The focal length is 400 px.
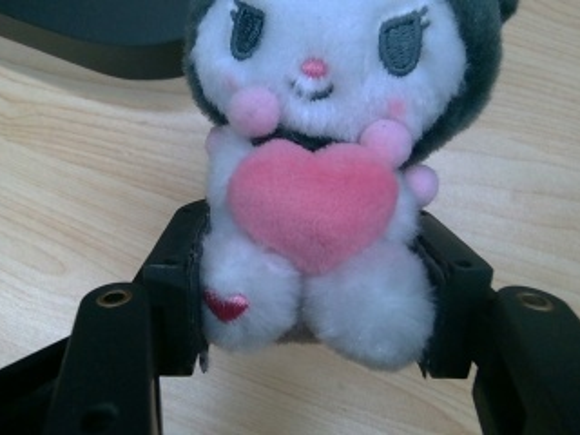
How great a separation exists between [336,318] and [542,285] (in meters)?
0.159

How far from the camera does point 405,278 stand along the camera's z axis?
75 millimetres

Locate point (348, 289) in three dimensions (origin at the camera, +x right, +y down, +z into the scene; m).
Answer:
(0.010, 0.013, 0.071)

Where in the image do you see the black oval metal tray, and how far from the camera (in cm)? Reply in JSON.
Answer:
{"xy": [91, 35], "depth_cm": 16.2}

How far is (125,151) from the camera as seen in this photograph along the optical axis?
0.600 feet

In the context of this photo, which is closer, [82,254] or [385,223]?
[385,223]

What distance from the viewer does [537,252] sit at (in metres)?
0.190

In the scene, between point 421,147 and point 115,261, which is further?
point 115,261

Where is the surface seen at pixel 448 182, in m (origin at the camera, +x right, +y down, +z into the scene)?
(0.075, -0.017, 0.192)

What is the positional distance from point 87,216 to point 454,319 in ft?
0.530

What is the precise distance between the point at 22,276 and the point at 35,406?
13.8 cm

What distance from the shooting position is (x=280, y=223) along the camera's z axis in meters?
0.067

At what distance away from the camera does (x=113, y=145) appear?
0.183 m

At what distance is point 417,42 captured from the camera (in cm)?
6.5

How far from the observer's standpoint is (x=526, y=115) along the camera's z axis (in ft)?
0.657

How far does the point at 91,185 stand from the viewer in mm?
179

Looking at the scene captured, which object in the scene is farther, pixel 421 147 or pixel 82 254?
pixel 82 254
